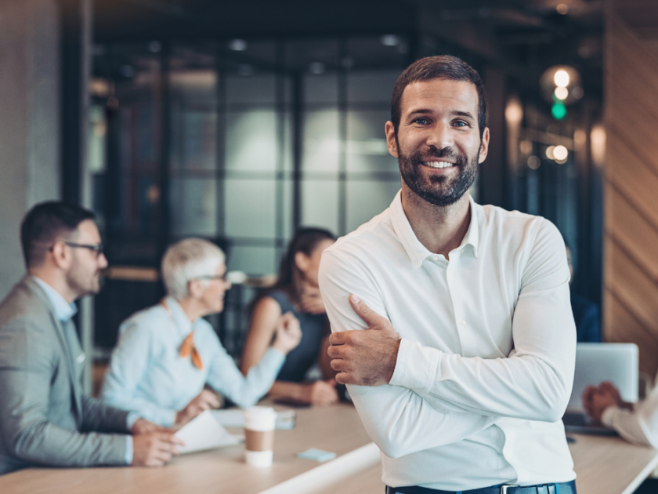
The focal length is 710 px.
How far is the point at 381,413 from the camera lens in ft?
4.50

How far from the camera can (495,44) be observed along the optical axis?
8.28 metres

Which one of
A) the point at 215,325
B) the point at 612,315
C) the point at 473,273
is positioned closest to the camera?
the point at 473,273

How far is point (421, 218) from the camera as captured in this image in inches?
58.3

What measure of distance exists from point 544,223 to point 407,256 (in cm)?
30

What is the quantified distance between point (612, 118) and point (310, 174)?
332 centimetres

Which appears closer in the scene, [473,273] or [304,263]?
[473,273]

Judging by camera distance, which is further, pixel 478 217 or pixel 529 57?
pixel 529 57

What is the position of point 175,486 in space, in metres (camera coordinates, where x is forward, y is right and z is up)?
(1.95, -0.42, -0.66)

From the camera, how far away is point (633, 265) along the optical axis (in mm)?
4254

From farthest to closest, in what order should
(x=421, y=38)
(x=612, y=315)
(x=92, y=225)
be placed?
(x=421, y=38) → (x=612, y=315) → (x=92, y=225)

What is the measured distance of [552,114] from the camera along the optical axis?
534 cm

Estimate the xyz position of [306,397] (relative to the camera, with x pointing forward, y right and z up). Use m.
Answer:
(3.03, -0.10, -0.64)

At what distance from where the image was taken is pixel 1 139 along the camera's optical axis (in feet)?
13.1

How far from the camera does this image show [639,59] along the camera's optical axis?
4.25 m

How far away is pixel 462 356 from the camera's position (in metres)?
1.40

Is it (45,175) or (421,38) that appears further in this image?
(421,38)

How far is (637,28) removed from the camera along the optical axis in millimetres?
4425

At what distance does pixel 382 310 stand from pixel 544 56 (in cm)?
852

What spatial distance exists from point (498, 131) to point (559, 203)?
323cm

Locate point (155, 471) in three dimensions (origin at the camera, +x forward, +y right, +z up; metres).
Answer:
(2.07, -0.51, -0.65)

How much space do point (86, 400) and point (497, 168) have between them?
6.42m

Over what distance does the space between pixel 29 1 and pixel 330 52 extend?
3.06m
